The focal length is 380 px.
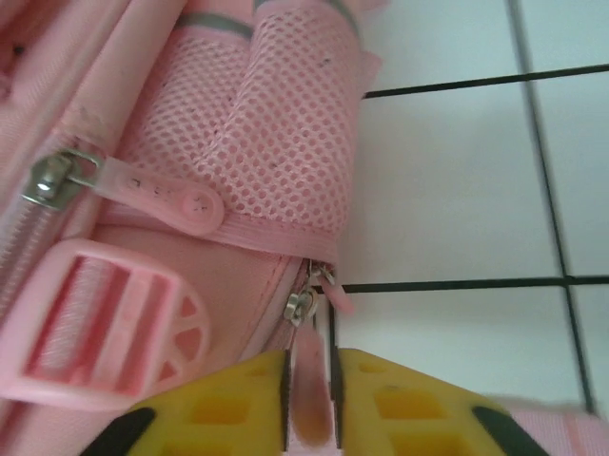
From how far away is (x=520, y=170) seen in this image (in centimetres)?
17.3

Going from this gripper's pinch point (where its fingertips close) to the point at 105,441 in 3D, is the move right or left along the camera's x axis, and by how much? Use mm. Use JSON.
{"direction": "left", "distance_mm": 32}

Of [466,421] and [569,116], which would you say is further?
[569,116]

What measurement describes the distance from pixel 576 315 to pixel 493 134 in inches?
3.48

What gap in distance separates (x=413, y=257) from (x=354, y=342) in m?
0.047

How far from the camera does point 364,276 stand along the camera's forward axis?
0.569 feet

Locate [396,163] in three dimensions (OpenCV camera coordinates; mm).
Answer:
(45, -34, 185)

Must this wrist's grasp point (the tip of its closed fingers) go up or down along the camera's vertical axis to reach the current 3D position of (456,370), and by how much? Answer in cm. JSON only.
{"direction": "down", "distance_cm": 2.4}

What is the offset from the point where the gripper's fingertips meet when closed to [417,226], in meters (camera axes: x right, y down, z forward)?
(0.051, -0.037, 0.082)

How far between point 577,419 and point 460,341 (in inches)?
1.97

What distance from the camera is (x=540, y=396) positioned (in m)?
0.149

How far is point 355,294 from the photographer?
172mm

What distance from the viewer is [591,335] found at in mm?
152

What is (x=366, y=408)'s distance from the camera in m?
0.063

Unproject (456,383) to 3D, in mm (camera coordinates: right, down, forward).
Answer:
(64, 63, 156)

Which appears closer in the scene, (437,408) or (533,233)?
(437,408)

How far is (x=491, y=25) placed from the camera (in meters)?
0.193

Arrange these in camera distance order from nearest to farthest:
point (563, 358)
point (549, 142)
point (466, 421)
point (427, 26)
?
point (466, 421)
point (563, 358)
point (549, 142)
point (427, 26)

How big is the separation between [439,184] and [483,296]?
55 mm

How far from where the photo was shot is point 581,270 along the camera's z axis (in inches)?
6.23

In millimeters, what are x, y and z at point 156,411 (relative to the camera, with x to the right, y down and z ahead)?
(-25, 30, 63)

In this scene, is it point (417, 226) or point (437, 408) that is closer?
point (437, 408)

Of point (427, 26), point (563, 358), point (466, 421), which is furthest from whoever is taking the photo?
point (427, 26)

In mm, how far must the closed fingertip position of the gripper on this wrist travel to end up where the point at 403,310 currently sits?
85

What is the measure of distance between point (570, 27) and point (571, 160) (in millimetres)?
72

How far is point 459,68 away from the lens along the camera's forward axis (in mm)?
190

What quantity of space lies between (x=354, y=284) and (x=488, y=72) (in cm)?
12.6
